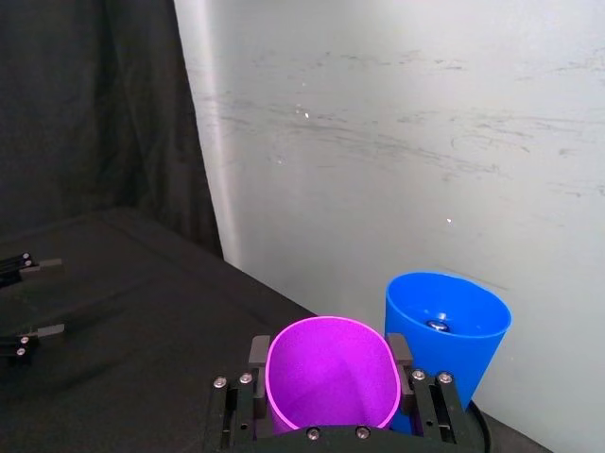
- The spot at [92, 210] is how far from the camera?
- Seen from the camera, the spot at [92, 210] lies at a depth of 81.0 cm.
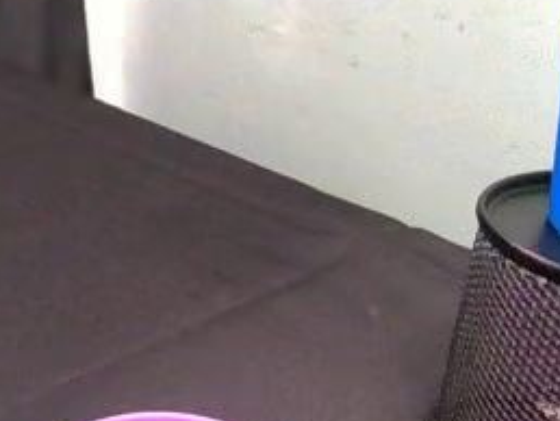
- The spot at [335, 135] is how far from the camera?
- Seen from the camera, the spot at [335, 135] lies at a depth of 91.1 cm.
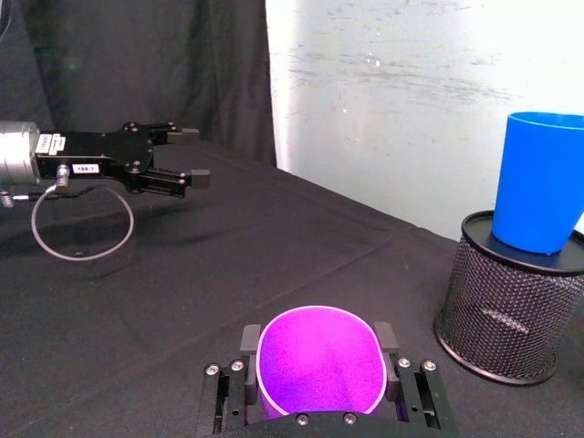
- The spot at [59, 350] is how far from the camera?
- Seen from the camera, the spot at [59, 350] lies at a depth of 26.9 cm.
